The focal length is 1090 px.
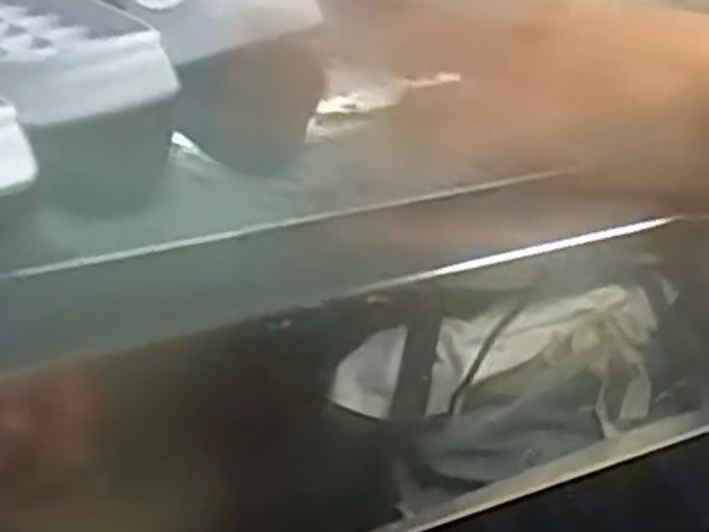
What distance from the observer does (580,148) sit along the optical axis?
304mm

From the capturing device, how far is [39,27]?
44.6cm

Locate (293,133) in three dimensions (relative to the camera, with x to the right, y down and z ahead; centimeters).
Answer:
(-2.3, -5.5, 46.8)

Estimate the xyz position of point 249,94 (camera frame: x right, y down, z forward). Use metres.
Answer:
(-0.039, -0.068, 0.453)

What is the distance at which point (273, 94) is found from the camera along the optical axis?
459 mm

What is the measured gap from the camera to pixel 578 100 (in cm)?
30.8

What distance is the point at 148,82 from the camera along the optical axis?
41.1 centimetres

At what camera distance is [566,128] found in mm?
305

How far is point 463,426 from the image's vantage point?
24.21 inches

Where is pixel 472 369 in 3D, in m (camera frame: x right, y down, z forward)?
(0.067, 0.059, 0.612)

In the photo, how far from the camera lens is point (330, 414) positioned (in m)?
0.604

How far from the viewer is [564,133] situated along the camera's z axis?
306 mm
